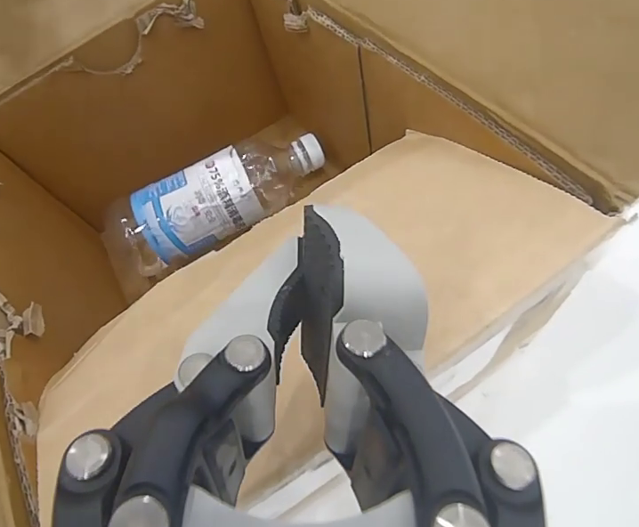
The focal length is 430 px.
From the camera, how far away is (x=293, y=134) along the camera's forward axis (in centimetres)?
39.6

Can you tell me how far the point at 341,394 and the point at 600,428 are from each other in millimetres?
244

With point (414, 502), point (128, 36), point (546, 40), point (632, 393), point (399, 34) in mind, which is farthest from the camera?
point (128, 36)

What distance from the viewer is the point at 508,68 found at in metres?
0.17

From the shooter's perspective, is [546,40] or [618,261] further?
[618,261]

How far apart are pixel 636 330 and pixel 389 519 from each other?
0.28m

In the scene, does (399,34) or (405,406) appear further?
(399,34)

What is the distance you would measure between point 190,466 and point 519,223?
0.454 feet

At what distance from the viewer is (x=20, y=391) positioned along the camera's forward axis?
0.628ft

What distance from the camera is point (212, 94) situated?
0.36 m

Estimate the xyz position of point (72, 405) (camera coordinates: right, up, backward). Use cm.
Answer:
(-11.1, -6.4, -18.9)

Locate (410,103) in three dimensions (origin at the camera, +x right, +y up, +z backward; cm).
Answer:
(4.5, 8.2, -21.7)

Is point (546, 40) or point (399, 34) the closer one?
point (546, 40)

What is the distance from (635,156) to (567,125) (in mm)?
27

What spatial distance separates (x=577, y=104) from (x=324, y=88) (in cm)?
18.0

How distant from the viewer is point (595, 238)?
0.14m

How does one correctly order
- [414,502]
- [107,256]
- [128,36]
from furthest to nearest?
[107,256] > [128,36] > [414,502]

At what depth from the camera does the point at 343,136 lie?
0.32 metres

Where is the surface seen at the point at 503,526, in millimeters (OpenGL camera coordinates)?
(27, -39, -63)

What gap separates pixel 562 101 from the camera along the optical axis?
6.25 inches

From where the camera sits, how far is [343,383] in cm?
8.5

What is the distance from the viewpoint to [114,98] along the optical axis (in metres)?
0.32
